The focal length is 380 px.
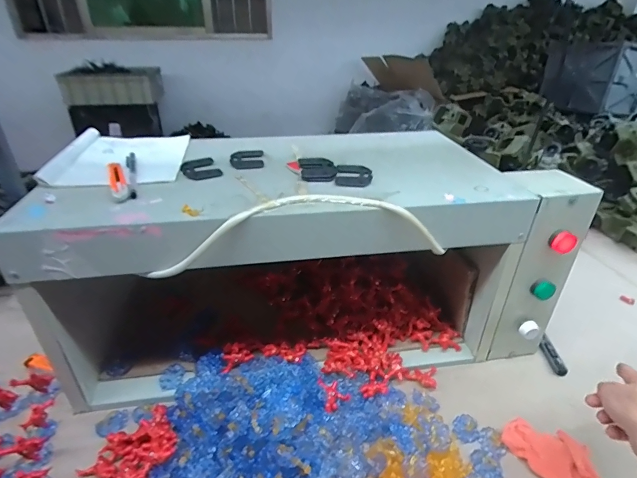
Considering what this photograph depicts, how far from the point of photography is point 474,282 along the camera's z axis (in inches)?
22.01

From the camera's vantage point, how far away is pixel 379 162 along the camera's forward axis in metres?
0.551

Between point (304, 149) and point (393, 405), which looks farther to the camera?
point (304, 149)

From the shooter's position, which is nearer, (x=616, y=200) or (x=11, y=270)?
(x=11, y=270)

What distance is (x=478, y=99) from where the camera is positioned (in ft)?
7.430

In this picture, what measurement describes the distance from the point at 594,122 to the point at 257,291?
1.234 meters

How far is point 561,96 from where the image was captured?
2.020 metres

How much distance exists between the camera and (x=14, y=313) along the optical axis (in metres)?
0.632

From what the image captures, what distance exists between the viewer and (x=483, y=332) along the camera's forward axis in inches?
22.15

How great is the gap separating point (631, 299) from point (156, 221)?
82.8 centimetres

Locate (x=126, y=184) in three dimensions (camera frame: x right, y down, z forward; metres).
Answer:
(-0.224, -0.063, 0.447)

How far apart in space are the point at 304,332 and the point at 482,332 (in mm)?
271

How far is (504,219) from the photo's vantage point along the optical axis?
0.463 meters

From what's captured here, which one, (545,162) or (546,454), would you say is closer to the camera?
(546,454)

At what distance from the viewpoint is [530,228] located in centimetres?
47.5

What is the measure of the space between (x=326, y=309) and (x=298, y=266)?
0.139 metres

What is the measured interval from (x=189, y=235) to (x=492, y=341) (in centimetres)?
46.0

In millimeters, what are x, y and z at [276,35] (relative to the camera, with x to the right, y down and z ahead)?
(-271, -1310, 2461)

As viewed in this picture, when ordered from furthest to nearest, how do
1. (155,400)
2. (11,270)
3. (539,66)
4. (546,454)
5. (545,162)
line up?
(539,66) > (545,162) > (155,400) > (546,454) > (11,270)

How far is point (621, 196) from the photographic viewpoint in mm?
908

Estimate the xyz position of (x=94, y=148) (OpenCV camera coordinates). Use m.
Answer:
(-0.326, -0.132, 0.558)

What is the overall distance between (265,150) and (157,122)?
2.231 m

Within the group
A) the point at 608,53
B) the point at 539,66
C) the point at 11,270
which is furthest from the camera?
the point at 539,66
